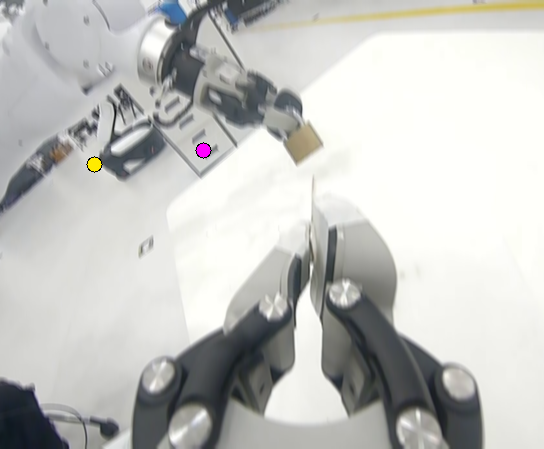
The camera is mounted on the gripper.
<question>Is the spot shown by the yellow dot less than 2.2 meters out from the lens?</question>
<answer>No</answer>
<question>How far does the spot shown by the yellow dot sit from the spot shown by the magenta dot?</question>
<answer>3.27 meters</answer>
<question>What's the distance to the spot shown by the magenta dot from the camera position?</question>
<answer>2.49 meters</answer>
